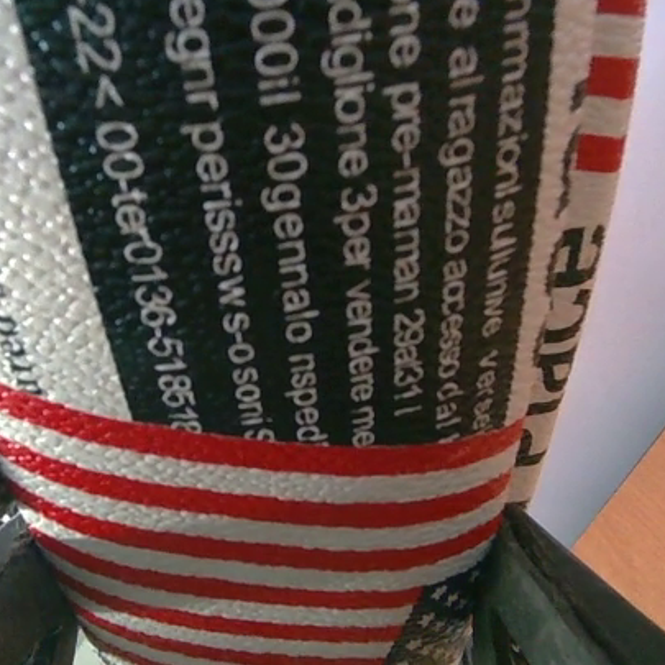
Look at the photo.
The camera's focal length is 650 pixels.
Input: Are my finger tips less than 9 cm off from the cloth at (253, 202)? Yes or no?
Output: yes
